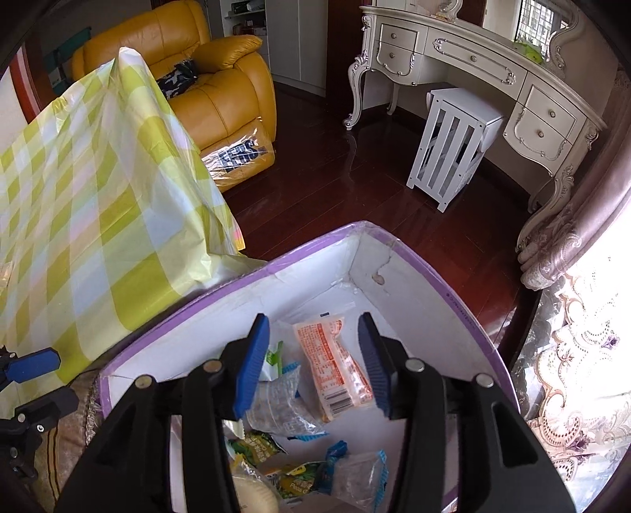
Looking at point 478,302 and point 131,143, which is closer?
point 131,143

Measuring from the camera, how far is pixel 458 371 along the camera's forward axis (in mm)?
194

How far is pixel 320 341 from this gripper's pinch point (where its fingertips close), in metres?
0.09

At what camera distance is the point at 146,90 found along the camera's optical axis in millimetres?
165

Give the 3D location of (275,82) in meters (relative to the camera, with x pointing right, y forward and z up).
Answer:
(-0.367, 1.787, 1.639)

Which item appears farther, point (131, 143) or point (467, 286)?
point (467, 286)

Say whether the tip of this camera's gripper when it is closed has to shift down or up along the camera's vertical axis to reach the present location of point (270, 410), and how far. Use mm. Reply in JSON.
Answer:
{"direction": "down", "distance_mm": 106}

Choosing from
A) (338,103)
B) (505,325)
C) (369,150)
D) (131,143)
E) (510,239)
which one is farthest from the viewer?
(338,103)

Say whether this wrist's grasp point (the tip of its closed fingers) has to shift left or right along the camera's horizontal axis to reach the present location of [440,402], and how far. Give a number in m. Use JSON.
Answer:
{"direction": "right", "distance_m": 0.035}

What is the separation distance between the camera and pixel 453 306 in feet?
0.58

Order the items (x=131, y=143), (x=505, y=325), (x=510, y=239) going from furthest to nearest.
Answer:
(x=510, y=239) → (x=505, y=325) → (x=131, y=143)

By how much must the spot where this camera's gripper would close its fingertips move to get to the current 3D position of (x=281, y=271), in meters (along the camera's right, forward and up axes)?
(-0.029, 0.072, 0.027)

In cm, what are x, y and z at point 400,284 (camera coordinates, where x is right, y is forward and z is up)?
(8.5, 23.0, -2.4)

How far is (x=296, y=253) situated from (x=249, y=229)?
77.5 cm

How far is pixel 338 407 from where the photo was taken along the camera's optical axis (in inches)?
7.66

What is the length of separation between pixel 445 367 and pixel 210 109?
975mm

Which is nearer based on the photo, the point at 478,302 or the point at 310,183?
the point at 478,302

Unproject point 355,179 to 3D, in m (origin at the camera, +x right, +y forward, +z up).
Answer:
(0.188, 1.079, 0.377)

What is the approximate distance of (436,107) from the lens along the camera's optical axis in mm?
675

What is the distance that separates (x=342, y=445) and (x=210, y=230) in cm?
25.4

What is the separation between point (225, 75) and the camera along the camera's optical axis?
0.72m

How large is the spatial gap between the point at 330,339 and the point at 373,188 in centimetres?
96.2

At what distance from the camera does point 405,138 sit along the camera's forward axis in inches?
51.27

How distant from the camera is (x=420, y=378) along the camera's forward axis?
67 millimetres

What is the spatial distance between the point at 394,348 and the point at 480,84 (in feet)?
4.57

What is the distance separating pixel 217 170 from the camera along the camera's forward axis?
835 mm

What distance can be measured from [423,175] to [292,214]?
59.6 centimetres
